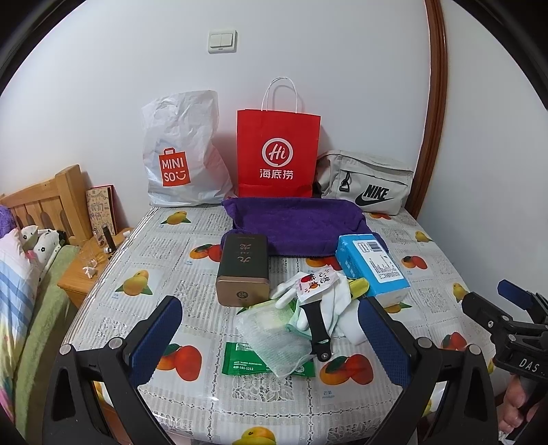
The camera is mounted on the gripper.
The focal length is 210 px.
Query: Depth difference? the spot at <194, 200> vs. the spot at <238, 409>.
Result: Approximately 0.362 meters
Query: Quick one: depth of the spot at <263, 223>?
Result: Approximately 0.531 meters
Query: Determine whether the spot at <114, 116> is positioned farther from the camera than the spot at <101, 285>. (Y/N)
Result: Y
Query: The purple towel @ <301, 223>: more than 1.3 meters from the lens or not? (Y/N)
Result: N
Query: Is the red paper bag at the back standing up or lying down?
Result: The red paper bag is standing upright.
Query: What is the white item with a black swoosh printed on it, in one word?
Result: Bag
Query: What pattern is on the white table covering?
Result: Red and yellow fruit prints
